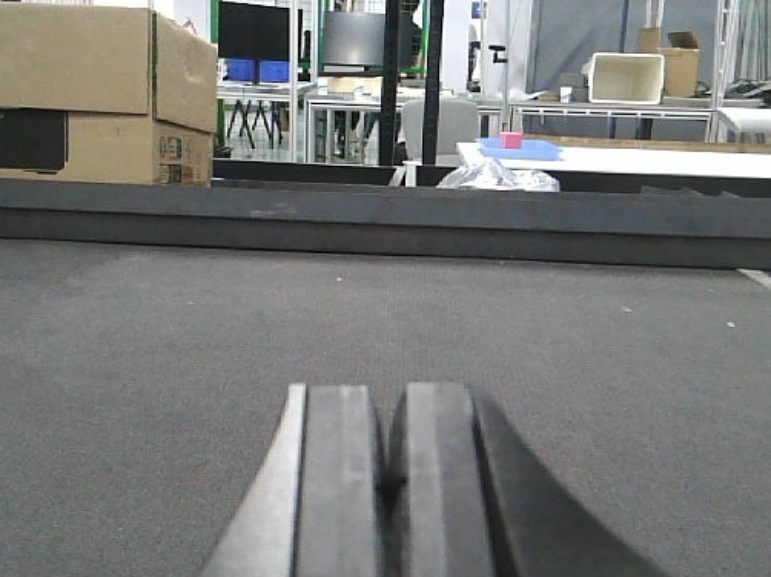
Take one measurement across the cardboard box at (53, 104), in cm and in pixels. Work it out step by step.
Real span: about 21.1 cm
Edges: (50, 179), (57, 7)
Apparent span = sqrt((57 - 50)^2 + (179 - 7)^2) = 172 px
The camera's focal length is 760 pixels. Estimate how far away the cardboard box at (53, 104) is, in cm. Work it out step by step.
Distance from the camera = focal length * real span / apparent span = 760 * 21.1 / 172 = 93.2 cm
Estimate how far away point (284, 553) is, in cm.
8.2
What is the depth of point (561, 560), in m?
0.076
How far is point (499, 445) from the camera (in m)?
0.099
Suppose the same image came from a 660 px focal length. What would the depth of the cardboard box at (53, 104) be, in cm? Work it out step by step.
Distance from the camera = focal length * real span / apparent span = 660 * 21.1 / 172 = 81.0 cm
